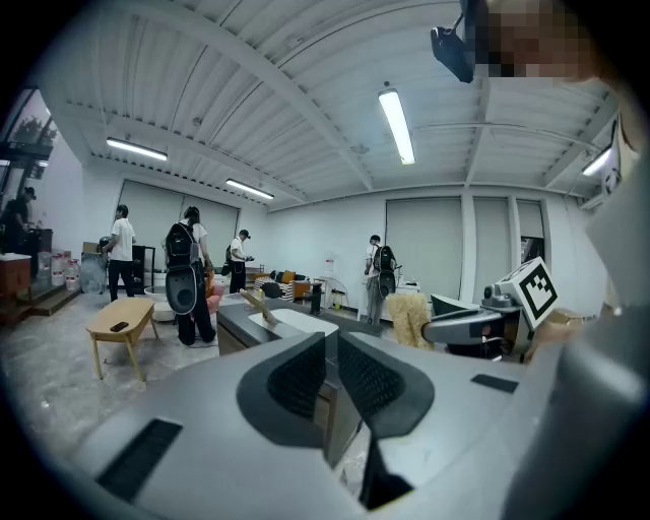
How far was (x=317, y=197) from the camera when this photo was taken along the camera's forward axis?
392.2 centimetres

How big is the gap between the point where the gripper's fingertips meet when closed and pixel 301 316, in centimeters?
83.7

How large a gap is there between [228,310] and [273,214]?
4963 millimetres

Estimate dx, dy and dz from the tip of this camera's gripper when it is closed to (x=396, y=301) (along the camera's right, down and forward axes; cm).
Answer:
(9.2, 1.0, 10.1)

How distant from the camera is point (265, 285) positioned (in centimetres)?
402.6

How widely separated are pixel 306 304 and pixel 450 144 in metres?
4.150

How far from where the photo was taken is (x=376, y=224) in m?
3.221

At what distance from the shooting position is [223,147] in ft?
6.681

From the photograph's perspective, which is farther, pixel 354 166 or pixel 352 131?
pixel 354 166

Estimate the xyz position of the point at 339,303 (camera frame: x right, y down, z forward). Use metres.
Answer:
(0.262, 1.047, 3.468)

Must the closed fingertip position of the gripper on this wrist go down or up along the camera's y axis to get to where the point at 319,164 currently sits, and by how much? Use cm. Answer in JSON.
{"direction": "up", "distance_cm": 184.5}

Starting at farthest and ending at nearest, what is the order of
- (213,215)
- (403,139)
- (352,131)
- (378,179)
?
1. (213,215)
2. (378,179)
3. (352,131)
4. (403,139)

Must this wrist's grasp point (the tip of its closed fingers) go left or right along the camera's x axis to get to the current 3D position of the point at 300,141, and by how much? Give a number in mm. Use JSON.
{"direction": "left", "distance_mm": 453}

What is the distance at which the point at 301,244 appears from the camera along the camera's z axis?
432.8 centimetres

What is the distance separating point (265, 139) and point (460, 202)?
3.726 m

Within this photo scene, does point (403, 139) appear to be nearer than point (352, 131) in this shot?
Yes

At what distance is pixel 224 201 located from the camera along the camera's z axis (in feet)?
12.967

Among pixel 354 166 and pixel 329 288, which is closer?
pixel 354 166

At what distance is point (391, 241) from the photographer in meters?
3.136

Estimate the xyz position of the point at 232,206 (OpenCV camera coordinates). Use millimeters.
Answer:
(-3008, -1611, 4204)

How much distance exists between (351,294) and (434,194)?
8.968 ft

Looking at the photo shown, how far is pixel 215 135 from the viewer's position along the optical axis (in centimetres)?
172.1

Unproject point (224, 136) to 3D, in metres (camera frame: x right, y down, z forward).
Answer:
(-1.646, -1.939, 1.779)

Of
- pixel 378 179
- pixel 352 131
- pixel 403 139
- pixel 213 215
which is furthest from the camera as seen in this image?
pixel 213 215

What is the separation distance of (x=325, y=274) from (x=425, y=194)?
2.778 meters

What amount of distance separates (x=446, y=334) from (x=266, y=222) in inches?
228.11

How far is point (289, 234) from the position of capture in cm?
461.2
